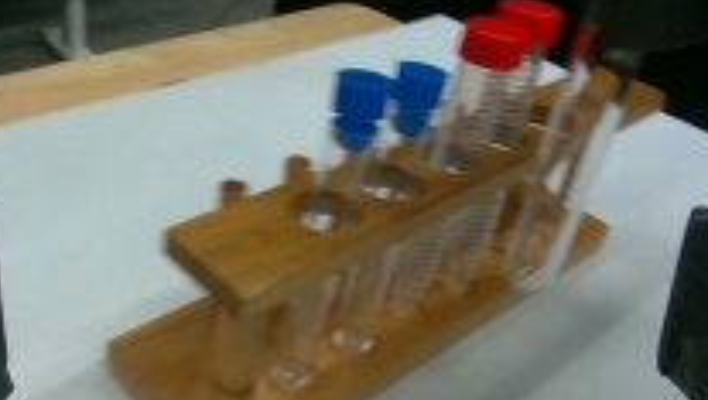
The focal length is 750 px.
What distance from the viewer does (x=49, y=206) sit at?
1.102 ft

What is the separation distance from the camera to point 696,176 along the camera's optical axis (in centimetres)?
47.2

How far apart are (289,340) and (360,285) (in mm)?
33

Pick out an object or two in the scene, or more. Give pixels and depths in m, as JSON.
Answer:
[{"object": "wooden test-tube stand", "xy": [360, 299], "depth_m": 0.264}]

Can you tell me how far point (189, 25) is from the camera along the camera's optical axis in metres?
2.100

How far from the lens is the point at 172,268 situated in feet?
1.037

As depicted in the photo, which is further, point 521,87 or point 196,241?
point 521,87

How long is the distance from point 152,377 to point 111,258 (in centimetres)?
8.5

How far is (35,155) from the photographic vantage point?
370 millimetres

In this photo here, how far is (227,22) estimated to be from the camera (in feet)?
7.129

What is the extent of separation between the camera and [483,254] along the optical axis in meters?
0.310

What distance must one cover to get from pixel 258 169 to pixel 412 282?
0.142m

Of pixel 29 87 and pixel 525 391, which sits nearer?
pixel 525 391

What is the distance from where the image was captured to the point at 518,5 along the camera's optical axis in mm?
266

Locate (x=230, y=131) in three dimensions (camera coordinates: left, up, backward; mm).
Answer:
(72, 39, -424)

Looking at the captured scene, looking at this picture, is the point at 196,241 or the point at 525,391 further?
the point at 525,391

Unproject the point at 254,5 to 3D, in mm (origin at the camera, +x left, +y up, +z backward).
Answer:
(315, 609, -2314)

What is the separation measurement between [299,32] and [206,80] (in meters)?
0.164
